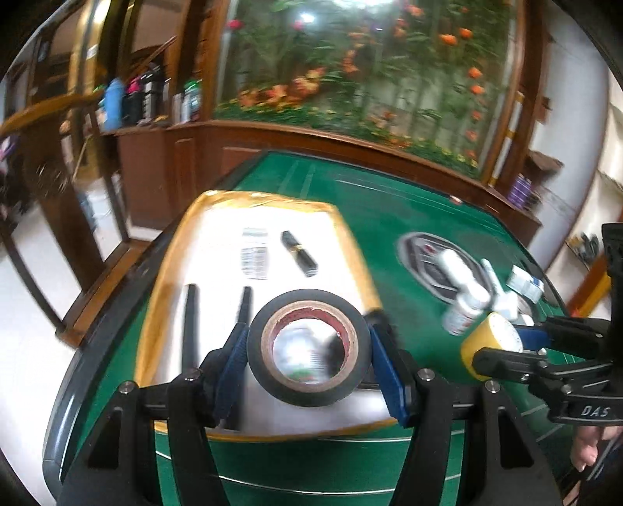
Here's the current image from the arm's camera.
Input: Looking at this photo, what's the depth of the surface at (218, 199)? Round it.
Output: 30 cm
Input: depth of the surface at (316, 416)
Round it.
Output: 15 cm
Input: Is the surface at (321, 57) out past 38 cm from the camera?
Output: yes
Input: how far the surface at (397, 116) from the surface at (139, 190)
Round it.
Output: 166 cm
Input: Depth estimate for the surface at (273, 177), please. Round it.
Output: 49 cm
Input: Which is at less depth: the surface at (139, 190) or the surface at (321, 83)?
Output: the surface at (321, 83)
